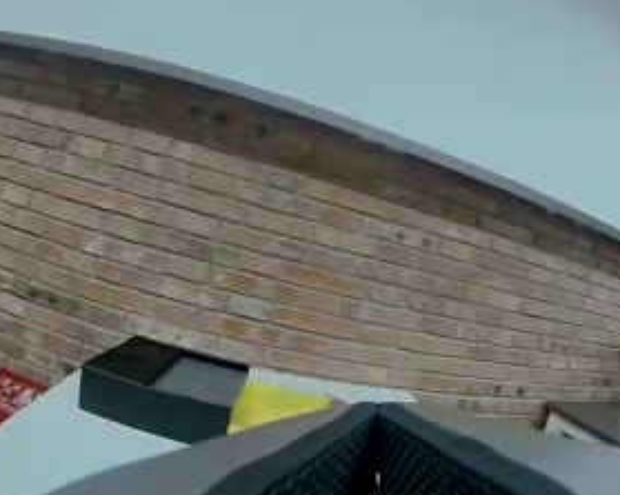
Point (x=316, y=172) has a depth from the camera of 89 centimeters.
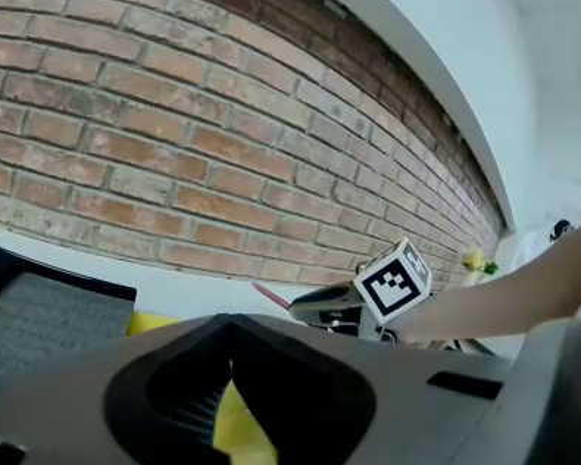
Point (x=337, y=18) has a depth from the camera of 41 centimeters.
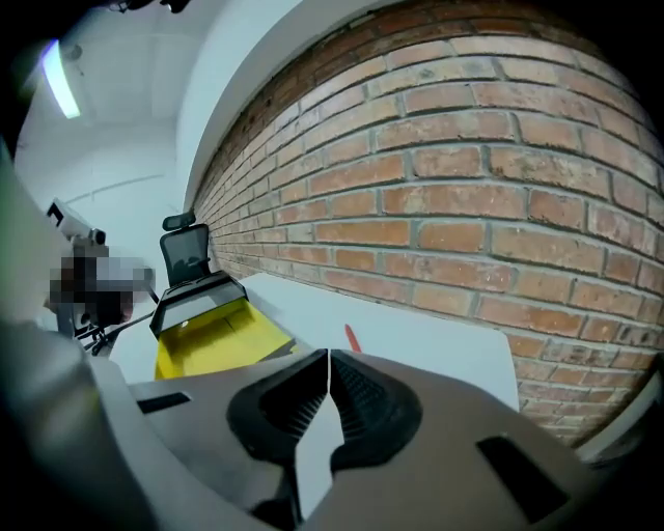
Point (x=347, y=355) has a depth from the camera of 10 centimeters.
